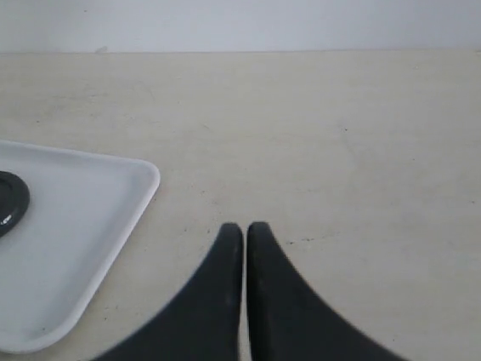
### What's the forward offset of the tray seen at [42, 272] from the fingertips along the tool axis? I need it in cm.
16.9 cm

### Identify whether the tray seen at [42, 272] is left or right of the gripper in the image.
left

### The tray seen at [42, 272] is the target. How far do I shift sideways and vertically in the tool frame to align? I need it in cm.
left: 15.7 cm; down: 13.7 cm

